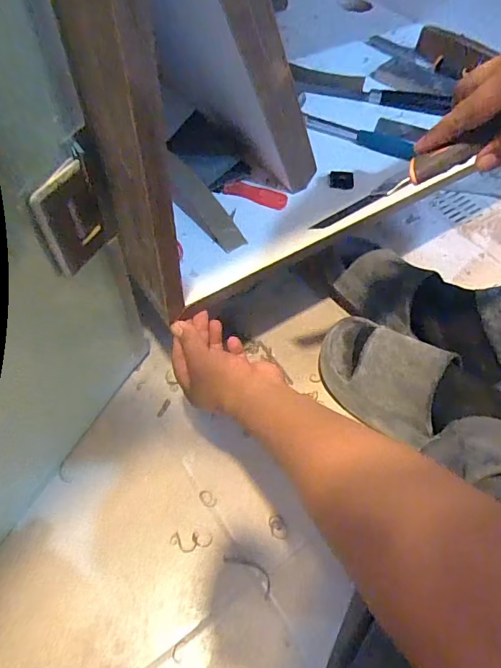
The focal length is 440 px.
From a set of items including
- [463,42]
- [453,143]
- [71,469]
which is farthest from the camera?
[463,42]

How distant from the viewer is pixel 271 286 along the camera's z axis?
0.665m

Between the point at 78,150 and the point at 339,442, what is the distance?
0.295m

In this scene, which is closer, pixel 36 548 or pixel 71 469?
pixel 36 548

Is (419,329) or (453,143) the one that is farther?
(419,329)

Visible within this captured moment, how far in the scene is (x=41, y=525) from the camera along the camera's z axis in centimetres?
46.1

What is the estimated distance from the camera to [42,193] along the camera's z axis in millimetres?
316

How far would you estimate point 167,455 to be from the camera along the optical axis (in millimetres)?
526

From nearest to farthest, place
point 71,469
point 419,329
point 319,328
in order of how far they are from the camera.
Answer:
point 71,469 < point 419,329 < point 319,328

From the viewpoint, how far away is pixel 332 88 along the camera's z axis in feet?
2.300

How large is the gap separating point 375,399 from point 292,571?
0.689 feet

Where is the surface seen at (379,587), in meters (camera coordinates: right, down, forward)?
(0.069, 0.134, 0.234)

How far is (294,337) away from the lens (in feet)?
2.067

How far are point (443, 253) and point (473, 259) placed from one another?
5.4 centimetres

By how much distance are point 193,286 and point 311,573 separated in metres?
0.319

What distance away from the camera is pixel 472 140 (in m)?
0.352

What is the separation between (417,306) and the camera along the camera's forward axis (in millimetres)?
569

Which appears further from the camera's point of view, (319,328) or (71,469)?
(319,328)

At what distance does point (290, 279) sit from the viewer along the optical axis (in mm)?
667

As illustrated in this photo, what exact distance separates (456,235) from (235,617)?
67.6cm

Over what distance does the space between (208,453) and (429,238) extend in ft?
1.785

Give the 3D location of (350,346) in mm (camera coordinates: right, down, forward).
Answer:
(132, 17, 586)

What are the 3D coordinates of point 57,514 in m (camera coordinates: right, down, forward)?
(-0.204, 0.191, 0.467)
